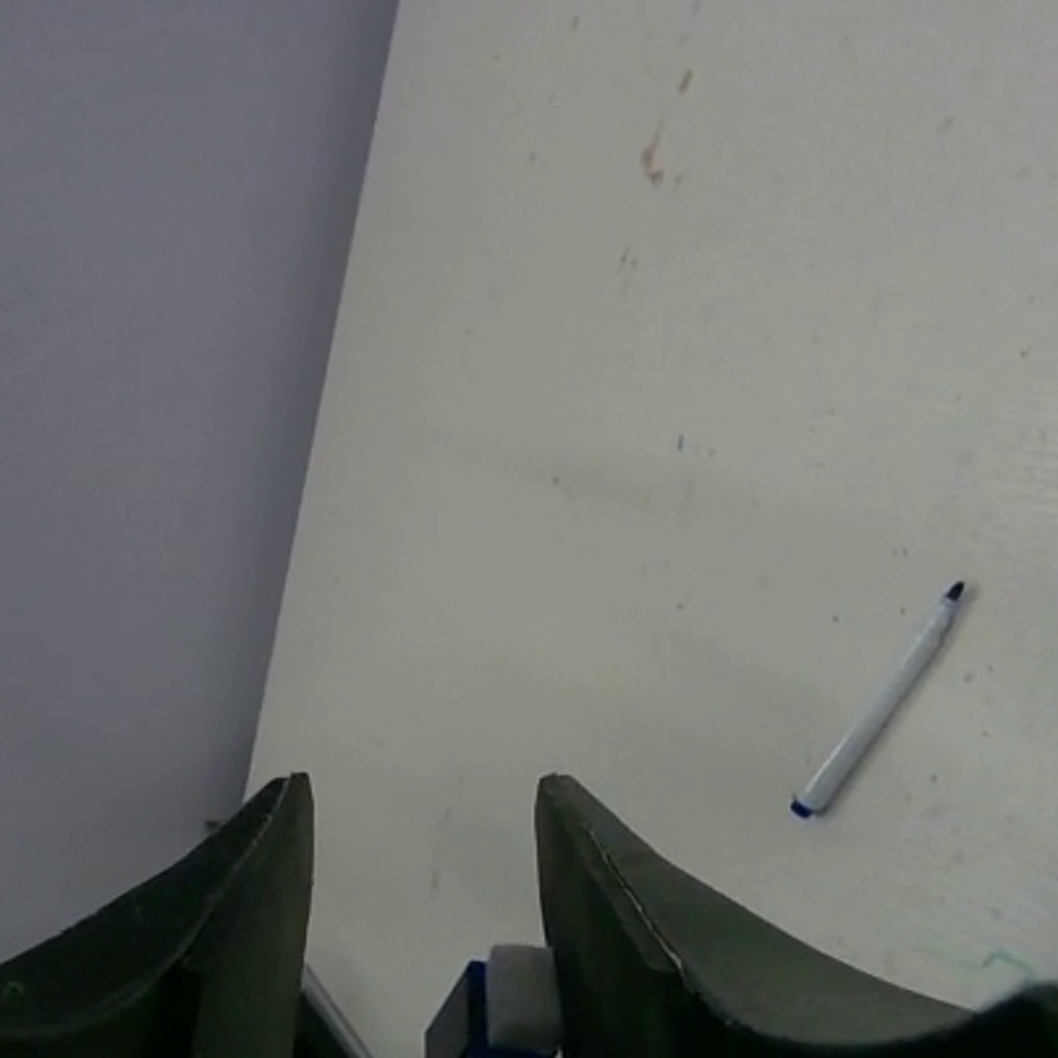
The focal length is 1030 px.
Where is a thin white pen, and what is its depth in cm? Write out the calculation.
Location: (849, 750)
Endpoints: (801, 815), (963, 596)
Size in pixels = sqrt((963 - 801)**2 + (815 - 596)**2) = 272 px
Real size ~ 8.3 cm
Depth = focal length * real size / size in pixels = 1030 * 8.3 / 272 = 31.4 cm
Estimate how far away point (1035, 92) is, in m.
0.287
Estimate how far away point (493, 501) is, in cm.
50.5
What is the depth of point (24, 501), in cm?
65.7
